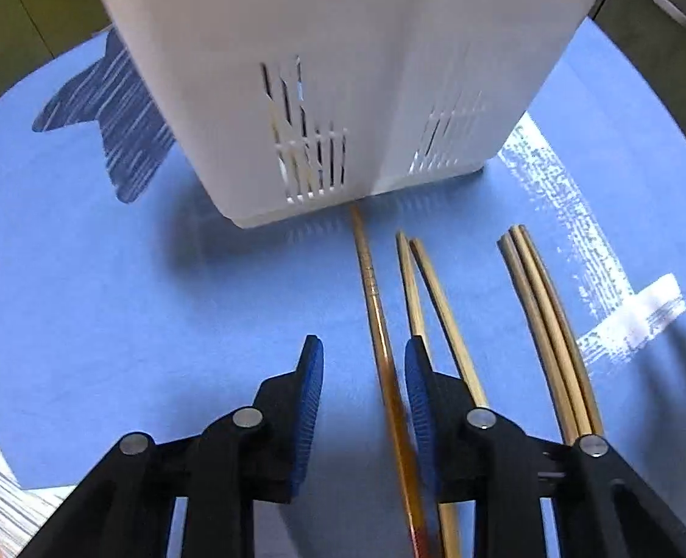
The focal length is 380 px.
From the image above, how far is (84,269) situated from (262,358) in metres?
0.109

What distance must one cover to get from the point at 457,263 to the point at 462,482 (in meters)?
0.117

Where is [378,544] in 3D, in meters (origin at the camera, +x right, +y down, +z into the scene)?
(0.013, 0.115, 0.132)

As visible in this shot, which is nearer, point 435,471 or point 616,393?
point 435,471

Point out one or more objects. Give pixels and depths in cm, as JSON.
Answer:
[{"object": "blue tablecloth", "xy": [122, 295], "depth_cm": 16.1}]

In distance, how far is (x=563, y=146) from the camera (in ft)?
0.630

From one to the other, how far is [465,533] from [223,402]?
12.2 centimetres

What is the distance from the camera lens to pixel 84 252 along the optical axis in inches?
6.55

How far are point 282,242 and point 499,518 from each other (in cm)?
14.2

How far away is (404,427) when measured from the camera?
0.480 ft

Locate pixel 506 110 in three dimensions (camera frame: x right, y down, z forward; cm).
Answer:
(6.5, -6.7, 12.8)

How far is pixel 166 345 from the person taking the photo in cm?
15.5

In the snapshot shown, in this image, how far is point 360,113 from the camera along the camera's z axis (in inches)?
4.33

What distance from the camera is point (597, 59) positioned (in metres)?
0.223

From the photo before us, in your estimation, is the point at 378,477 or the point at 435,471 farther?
the point at 378,477

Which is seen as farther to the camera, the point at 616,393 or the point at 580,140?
the point at 580,140

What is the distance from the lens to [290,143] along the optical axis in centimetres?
11.5

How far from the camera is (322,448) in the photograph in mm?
145
